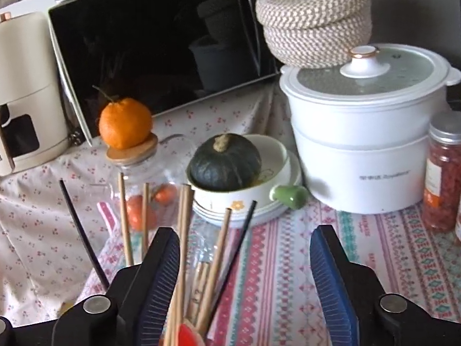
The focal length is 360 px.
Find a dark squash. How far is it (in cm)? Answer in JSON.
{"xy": [225, 163], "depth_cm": 49.1}
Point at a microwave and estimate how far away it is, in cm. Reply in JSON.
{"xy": [167, 44], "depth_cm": 60.7}
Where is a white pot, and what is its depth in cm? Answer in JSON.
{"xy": [366, 131], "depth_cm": 39.9}
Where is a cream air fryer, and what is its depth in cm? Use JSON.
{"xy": [4, 90], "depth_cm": 55.5}
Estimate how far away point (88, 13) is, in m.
0.526
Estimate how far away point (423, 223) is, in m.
0.431
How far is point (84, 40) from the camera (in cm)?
54.0
